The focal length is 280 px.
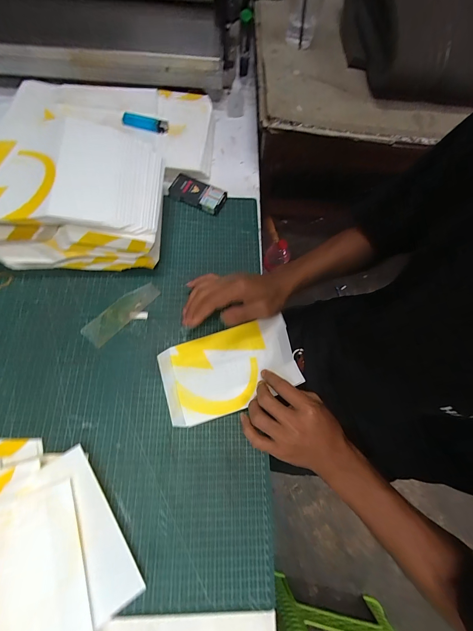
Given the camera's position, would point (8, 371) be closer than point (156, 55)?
Yes

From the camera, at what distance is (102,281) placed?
1.463ft

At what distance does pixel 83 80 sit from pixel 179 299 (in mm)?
531

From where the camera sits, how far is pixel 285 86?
1.642 ft

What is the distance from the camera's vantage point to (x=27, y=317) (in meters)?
0.424

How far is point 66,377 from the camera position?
394mm

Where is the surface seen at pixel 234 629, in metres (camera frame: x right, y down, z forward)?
(-0.002, 0.347, 0.307)

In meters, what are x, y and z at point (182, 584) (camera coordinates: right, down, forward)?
(-0.062, 0.310, 0.320)

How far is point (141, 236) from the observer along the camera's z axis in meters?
0.392

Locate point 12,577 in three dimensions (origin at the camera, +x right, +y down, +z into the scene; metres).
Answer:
(-0.240, 0.281, 0.297)

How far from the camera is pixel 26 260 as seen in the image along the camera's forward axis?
41.6 centimetres

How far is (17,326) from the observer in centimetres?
41.8

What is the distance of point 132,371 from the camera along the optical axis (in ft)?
1.311

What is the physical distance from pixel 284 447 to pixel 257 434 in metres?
0.034

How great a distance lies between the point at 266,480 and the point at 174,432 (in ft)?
0.446

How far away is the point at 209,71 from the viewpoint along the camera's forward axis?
0.542m

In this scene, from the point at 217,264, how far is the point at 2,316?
0.337 m

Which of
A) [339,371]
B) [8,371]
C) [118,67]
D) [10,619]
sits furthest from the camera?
[118,67]

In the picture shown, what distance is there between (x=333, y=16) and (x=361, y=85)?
15.1cm

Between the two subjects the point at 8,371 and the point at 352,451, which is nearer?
the point at 352,451

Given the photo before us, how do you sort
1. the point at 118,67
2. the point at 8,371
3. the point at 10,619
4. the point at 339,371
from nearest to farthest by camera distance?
the point at 10,619 < the point at 8,371 < the point at 339,371 < the point at 118,67

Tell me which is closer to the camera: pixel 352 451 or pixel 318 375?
pixel 352 451

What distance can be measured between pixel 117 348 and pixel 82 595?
0.909 ft
